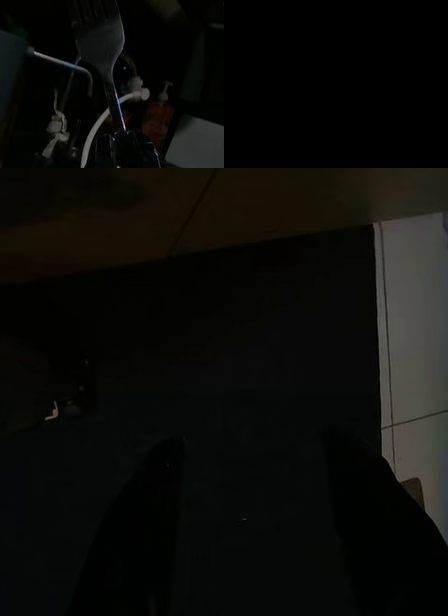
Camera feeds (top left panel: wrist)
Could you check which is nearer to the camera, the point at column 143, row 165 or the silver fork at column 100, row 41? the point at column 143, row 165
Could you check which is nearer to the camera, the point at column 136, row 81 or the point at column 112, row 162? the point at column 112, row 162
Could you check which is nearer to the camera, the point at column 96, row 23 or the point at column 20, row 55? the point at column 96, row 23
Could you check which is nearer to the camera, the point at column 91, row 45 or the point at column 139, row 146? the point at column 139, row 146
